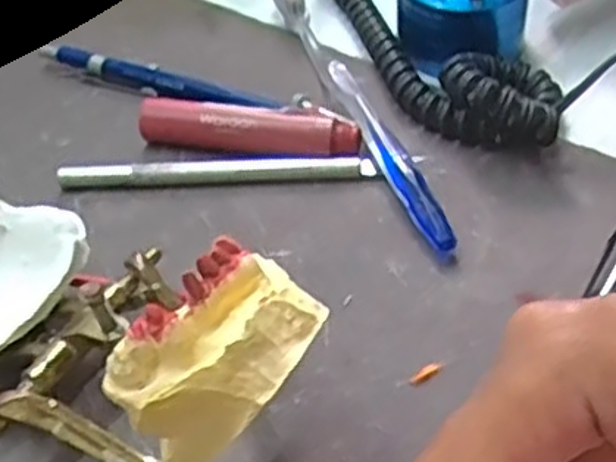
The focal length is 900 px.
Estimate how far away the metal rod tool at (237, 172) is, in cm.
35.0
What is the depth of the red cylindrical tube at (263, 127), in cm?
35.8
